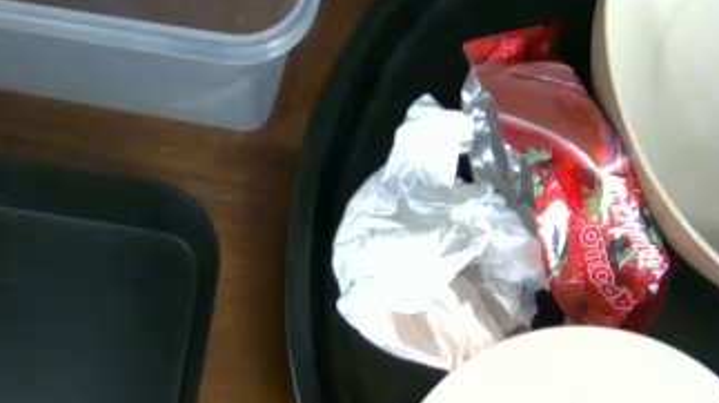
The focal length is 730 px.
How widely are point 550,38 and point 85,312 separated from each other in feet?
0.669

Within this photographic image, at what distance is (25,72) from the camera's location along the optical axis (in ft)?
0.801

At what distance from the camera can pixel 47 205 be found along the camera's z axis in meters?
0.255

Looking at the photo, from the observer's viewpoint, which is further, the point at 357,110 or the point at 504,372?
the point at 357,110

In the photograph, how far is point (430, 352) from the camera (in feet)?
0.784

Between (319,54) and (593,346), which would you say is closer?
(593,346)

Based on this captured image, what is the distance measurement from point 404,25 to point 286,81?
49 mm

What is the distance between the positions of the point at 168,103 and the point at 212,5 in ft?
0.174

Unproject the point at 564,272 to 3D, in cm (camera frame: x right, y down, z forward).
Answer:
(6.7, 2.4, 24.2)

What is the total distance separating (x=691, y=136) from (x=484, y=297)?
0.124 meters

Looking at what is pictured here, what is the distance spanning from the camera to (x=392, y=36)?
0.278m

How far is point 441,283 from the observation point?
0.233m

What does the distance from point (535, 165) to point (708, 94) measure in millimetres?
110

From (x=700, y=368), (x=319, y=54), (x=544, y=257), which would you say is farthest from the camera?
(x=319, y=54)

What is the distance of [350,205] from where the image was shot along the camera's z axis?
0.244 meters

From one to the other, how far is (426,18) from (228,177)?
0.099 m

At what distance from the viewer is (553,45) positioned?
29.4 cm

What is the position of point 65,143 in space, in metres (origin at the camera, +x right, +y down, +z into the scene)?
(-0.111, -0.022, 0.266)

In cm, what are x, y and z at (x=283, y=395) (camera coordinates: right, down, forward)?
(-2.7, 7.0, 25.4)

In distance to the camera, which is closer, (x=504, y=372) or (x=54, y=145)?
(x=504, y=372)

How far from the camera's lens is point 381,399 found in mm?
255

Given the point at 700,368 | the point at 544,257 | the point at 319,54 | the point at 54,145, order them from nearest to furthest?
the point at 700,368
the point at 544,257
the point at 54,145
the point at 319,54

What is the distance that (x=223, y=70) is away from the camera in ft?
0.637
